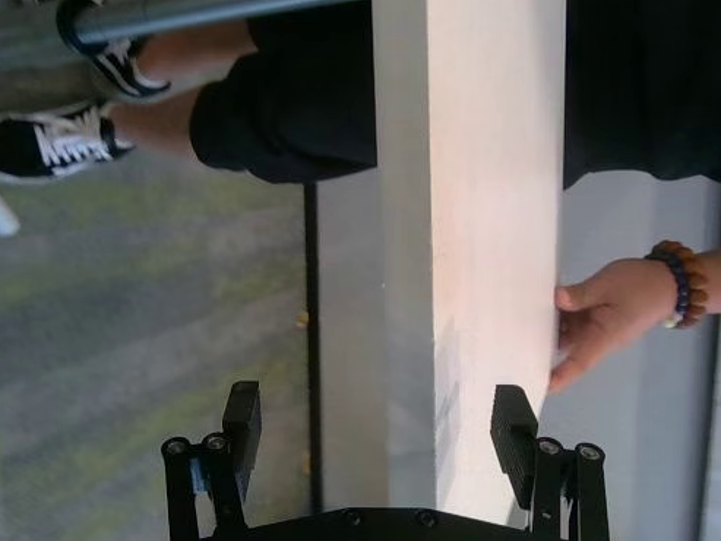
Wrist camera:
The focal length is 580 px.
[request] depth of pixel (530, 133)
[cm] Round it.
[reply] Estimated at 33cm.
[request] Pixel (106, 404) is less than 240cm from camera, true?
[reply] yes
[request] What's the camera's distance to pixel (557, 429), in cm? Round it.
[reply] Maybe 141cm.
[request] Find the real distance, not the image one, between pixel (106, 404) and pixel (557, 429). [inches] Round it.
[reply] ~40in
